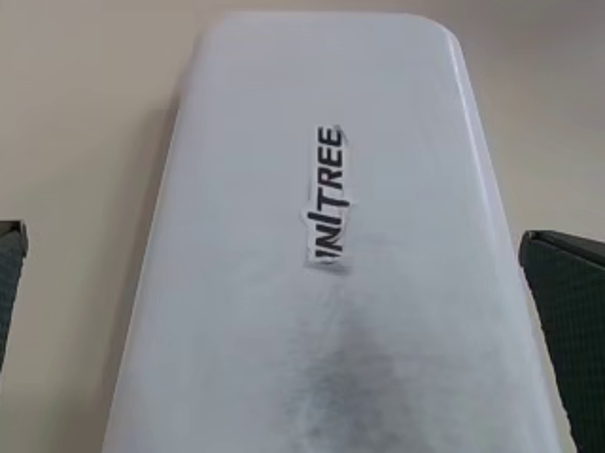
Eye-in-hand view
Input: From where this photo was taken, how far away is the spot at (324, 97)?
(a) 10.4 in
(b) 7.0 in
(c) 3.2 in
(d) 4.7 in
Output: b
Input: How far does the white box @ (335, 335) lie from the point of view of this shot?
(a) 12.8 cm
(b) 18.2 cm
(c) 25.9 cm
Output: a
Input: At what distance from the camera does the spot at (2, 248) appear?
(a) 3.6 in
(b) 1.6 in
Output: a
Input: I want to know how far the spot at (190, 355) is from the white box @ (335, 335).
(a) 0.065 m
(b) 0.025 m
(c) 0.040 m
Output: b
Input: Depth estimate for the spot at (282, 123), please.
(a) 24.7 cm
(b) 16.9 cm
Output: b
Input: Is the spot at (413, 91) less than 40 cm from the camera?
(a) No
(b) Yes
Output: b
